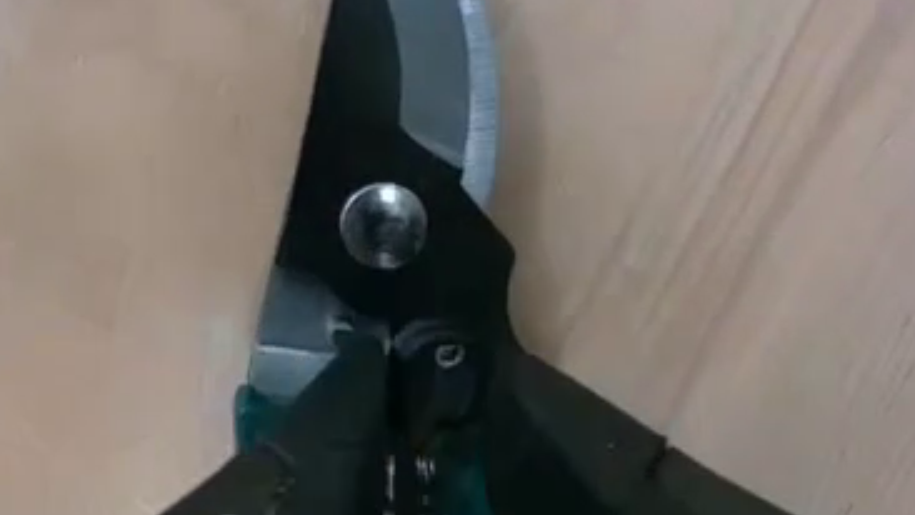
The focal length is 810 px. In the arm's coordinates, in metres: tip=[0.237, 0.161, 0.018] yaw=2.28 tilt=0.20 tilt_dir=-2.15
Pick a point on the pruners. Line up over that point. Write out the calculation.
Pruners: at (393, 233)
Where the gripper would land: (434, 392)
Gap right in the picture ~ -0.005 m
Gap up in the picture ~ 0.022 m
Picture right, in the arm's axes = (cos(yaw), sin(yaw)) = (cos(2.28), sin(2.28)) = (-0.651, 0.759)
Picture up, in the arm's axes = (-sin(yaw), cos(yaw)) = (-0.759, -0.651)
Move = gap right * picture right + gap up * picture up = -0.005 * (-0.651, 0.759) + 0.022 * (-0.759, -0.651) = (-0.013, -0.018) m
New position = tip + move = (0.237, 0.161) + (-0.013, -0.018) = (0.224, 0.143) m
Length of the move = sqrt((-0.013)**2 + (-0.018)**2) = 0.022 m
Already lined up (within 0.02 m)? 0.022 >= 0.02, so no
